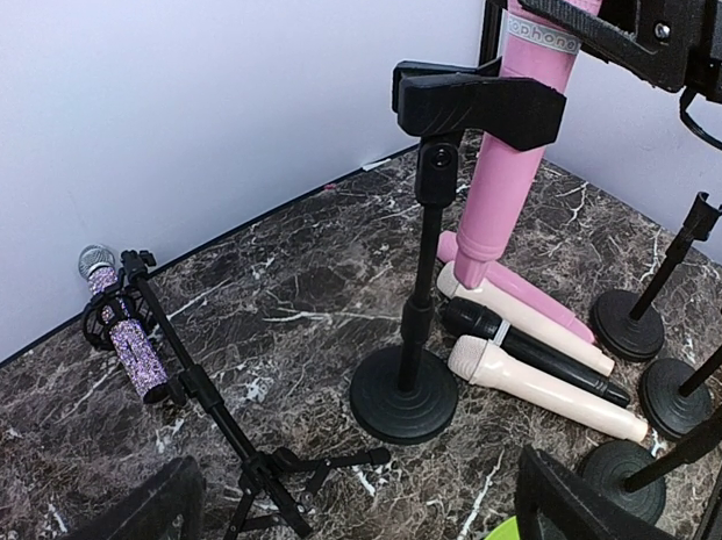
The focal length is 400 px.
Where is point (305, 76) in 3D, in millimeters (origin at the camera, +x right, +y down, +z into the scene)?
(-82, -289, 542)

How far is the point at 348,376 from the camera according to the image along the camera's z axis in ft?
1.337

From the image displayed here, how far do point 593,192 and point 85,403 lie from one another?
0.878 m

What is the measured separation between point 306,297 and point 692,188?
2.417 ft

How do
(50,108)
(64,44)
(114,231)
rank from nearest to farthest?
(64,44)
(50,108)
(114,231)

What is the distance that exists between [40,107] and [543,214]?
2.381 feet

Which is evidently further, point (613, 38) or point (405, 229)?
point (405, 229)

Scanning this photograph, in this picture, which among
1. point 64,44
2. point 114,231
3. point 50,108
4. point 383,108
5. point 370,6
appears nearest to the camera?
point 64,44

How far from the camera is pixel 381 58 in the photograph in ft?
2.030

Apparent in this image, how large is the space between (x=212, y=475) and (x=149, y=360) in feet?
0.418

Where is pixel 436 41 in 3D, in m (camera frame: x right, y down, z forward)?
(0.148, -0.442, 0.676)

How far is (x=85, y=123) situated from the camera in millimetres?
364

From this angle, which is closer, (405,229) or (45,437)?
(45,437)

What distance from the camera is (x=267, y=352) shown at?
1.401 feet

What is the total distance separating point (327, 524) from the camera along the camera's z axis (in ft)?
0.976

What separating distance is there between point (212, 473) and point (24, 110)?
0.432m

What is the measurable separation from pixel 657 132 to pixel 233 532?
2.892 feet

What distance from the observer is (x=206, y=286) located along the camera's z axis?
497 millimetres

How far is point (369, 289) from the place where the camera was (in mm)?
495

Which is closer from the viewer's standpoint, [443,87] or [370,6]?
[443,87]

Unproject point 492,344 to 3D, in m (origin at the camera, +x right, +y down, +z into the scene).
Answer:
(0.132, 0.074, 0.382)

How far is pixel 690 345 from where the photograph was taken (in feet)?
1.360

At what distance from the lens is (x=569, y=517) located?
64 mm
